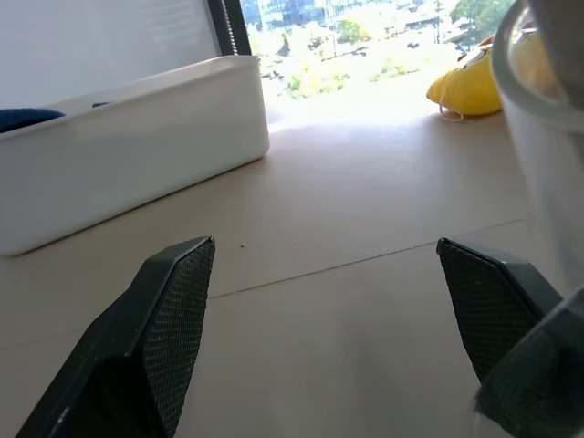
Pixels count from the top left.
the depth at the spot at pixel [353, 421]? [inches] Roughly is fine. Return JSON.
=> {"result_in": 4}
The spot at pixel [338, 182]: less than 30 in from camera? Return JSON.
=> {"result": true}
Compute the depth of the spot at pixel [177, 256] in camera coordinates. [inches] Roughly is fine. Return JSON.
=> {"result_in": 3}
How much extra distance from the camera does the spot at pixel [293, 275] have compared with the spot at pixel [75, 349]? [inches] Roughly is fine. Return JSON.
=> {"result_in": 5}
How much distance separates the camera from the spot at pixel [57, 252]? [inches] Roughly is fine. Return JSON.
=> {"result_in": 10}
